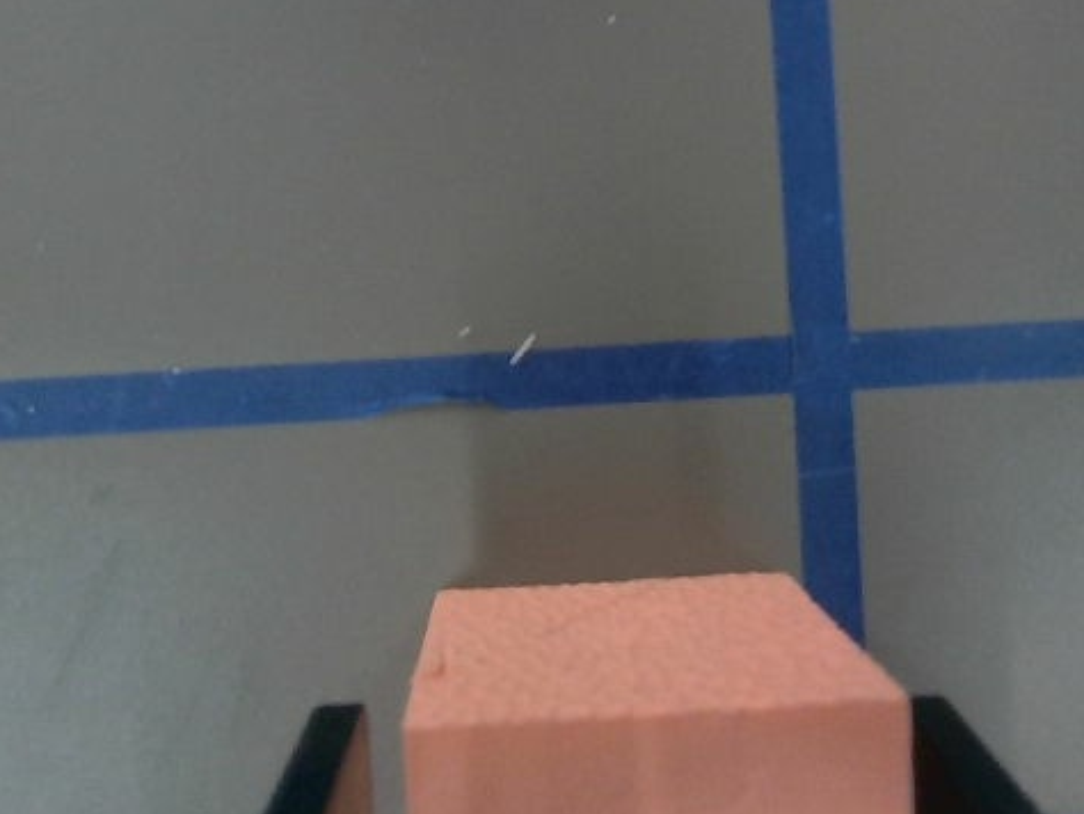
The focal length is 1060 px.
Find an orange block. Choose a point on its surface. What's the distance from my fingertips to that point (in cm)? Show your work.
Where the fingertips would meet: pixel (625, 743), depth ≈ 16.0 cm
Orange block: pixel (646, 771), depth ≈ 11.8 cm
Ahead = object depth − fingertip depth = 11.8 − 16.0 = -4.2 cm
Right of the fingertips ≈ -0.1 cm
Down from the fingertips ≈ -1.2 cm
Distance = √(ahead² + right² + down²) = √((-4.2)² + (-0.1)² + (-1.2)²) = 4.4 cm
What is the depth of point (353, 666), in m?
0.178
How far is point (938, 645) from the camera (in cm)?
18.1
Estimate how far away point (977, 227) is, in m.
0.178
